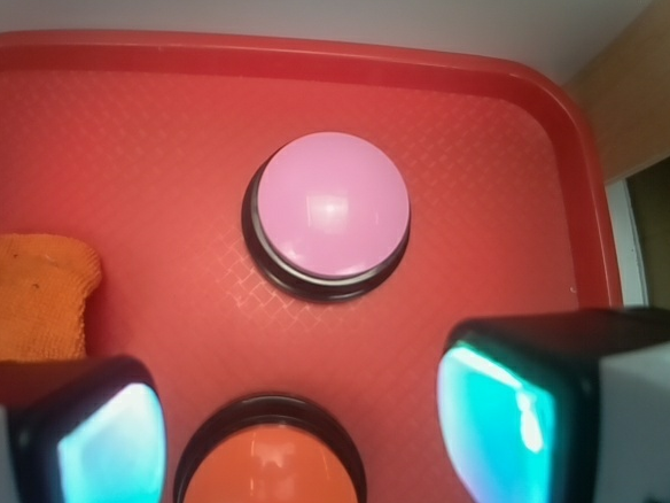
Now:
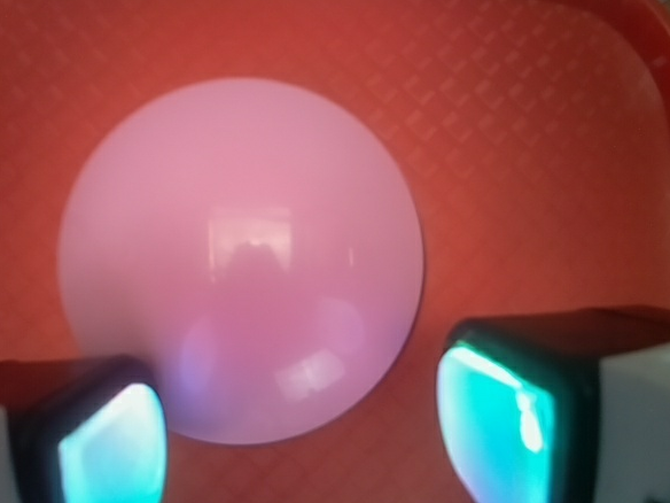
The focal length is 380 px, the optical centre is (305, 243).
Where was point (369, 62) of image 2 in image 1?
[381, 129]
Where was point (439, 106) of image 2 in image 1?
[417, 152]
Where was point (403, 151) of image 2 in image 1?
[398, 173]
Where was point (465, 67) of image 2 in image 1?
[431, 132]
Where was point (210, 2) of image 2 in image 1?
[299, 97]
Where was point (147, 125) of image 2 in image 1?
[292, 153]
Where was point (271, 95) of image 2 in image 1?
[342, 143]
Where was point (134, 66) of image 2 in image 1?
[262, 127]
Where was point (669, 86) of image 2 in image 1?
[555, 139]
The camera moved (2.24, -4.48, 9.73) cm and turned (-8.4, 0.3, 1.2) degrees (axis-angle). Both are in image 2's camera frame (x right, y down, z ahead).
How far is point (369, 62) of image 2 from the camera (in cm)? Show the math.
In image 1: (381, 129)
Lens distortion: small
Without the rotation = (381, 129) rotated by (8.4, -0.3, -1.2) degrees = (380, 63)
Disparity in x = 380 - 369 = 11 px
Pixels from centre = 380 - 305 = 75 px
Depth = (focal length * move right - pixels from centre * move ahead) / disparity = (380 * 2.24 - 75 * 9.73) / 11 = (851.2 - 729.75) / 11 = 121.45 / 11 = 11.0 cm
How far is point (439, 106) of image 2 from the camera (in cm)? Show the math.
In image 1: (417, 152)
Lens distortion: small
Without the rotation = (417, 152) rotated by (8.4, -0.3, -1.2) degrees = (418, 88)
Disparity in x = 418 - 439 = -21 px
Pixels from centre = 418 - 305 = 113 px
Depth = (focal length * move right - pixels from centre * move ahead) / disparity = (380 * 2.24 - 113 * 9.73) / (-21) = (851.2 - 1099.49) / (-21) = -248.29 / (-21) = 11.8 cm
